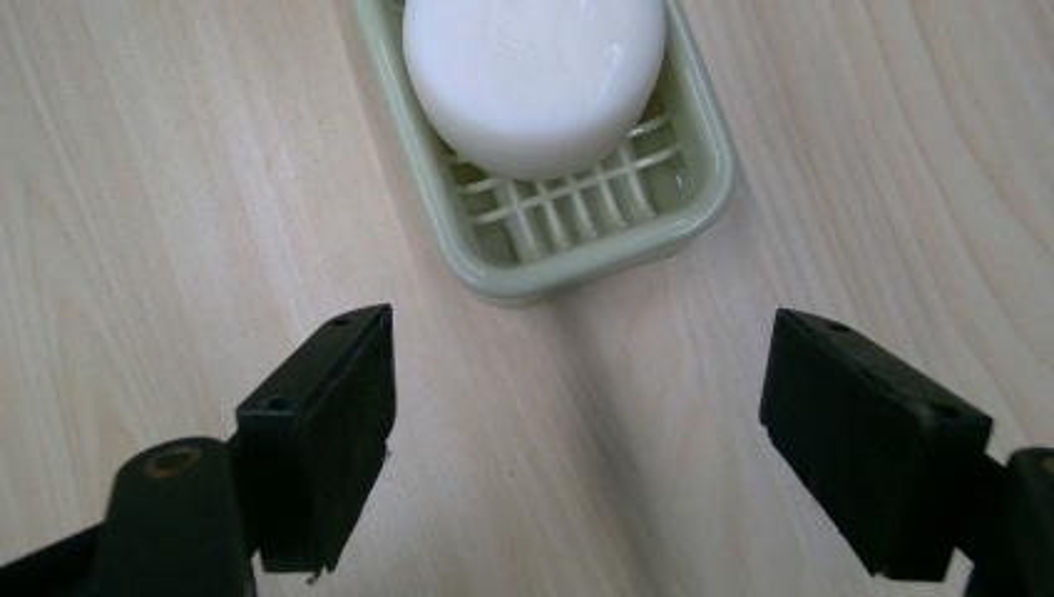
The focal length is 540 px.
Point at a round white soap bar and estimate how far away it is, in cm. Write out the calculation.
Location: (533, 68)
Edge pixels: (416, 89), (650, 89)
Size in the image = 650 - 416 = 234 px
Real size ~ 5.6 cm
Distance = focal length * real size / size in the image = 540 * 5.6 / 234 = 12.9 cm
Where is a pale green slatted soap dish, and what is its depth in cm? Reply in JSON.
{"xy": [533, 237], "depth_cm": 16.0}
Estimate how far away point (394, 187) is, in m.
0.177
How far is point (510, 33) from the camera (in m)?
0.126
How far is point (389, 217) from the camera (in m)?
0.177
